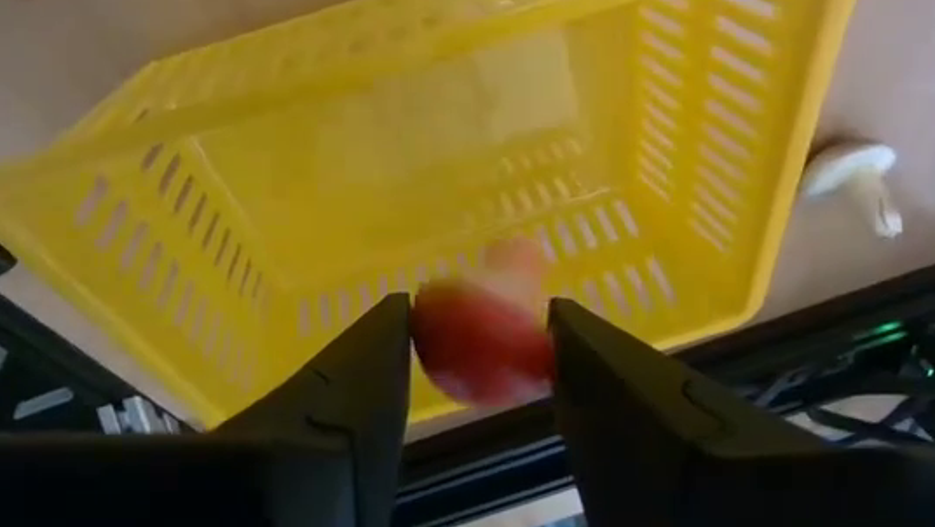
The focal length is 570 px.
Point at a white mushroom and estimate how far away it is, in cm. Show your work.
Pixel: (853, 180)
Edges: (852, 203), (883, 143)
Apparent size = √((883 - 852)² + (203 - 143)²) = 68 px
Physical size ≈ 2.2 cm
Depth = focal length × physical size / apparent size = 570 × 2.2 / 68 = 18.4 cm
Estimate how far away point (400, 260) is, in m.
0.189
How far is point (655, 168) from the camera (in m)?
0.167
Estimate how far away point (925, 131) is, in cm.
20.9
